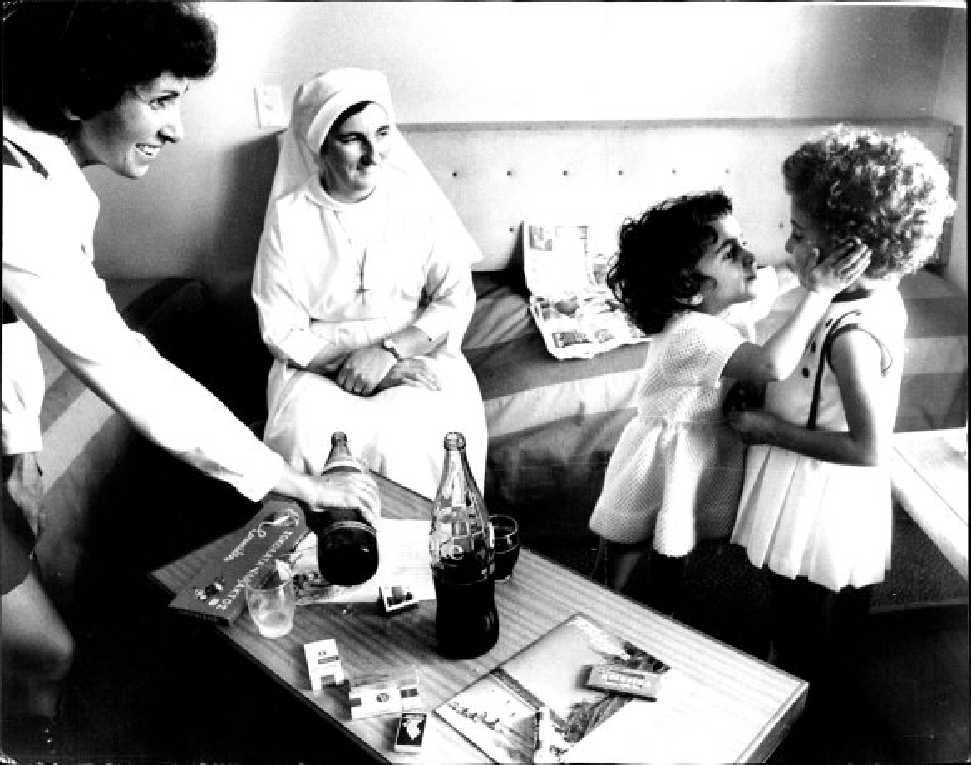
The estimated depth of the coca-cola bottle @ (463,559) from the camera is 154 cm.
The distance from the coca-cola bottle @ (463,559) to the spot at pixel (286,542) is 36 cm.
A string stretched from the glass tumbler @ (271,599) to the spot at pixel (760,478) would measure 77 cm.
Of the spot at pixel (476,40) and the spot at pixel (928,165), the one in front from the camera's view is the spot at pixel (928,165).
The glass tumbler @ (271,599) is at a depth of 163 cm.
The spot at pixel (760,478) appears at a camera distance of 182 cm.
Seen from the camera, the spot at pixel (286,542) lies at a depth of 178 cm.
